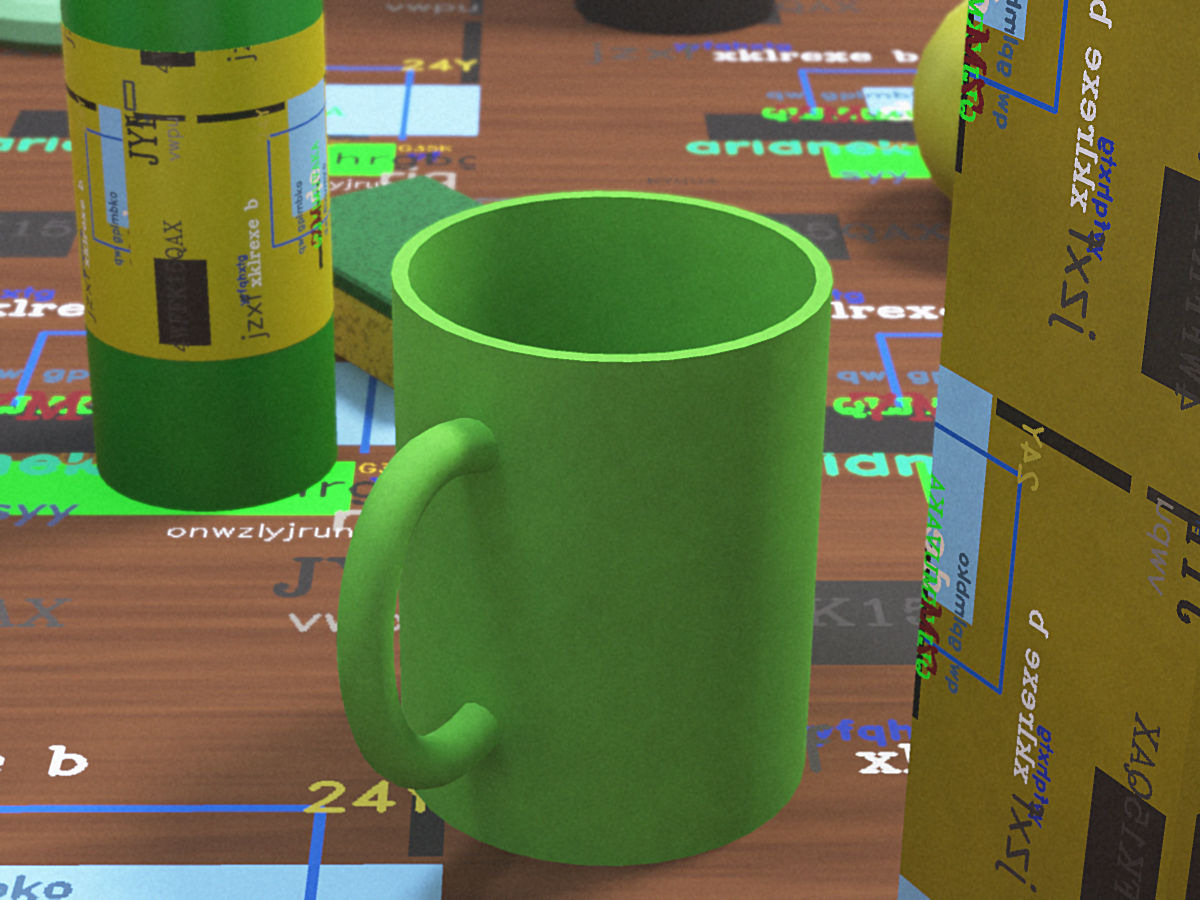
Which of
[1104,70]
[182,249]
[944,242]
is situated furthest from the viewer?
[944,242]

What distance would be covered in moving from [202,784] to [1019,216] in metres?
0.215

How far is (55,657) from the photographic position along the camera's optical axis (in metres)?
0.574

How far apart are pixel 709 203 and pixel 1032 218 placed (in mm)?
130

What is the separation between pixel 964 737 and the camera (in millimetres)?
455

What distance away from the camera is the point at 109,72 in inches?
23.24

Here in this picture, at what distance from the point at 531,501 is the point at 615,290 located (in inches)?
3.11

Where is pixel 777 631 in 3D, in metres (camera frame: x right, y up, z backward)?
(0.034, -0.035, -0.503)

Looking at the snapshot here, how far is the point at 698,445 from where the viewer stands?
0.471 m

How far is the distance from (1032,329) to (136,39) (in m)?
0.251

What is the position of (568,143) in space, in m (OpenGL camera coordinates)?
(-0.010, 0.101, -0.870)

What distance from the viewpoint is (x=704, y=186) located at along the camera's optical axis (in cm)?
83.7

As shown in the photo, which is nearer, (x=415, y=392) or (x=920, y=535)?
(x=415, y=392)

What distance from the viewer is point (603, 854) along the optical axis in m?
0.507

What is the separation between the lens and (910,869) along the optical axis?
1.571 ft

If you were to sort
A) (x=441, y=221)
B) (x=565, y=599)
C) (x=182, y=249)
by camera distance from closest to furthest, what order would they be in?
(x=565, y=599) → (x=441, y=221) → (x=182, y=249)

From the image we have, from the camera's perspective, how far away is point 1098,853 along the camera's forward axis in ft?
1.410

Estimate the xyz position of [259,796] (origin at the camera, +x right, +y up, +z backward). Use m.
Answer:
(-0.068, -0.069, -0.527)

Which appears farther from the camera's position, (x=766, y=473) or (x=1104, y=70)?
(x=766, y=473)

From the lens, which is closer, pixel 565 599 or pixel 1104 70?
pixel 1104 70

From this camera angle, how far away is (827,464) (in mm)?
663

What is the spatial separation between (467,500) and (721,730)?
0.221 ft

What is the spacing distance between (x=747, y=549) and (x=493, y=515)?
4.7 cm
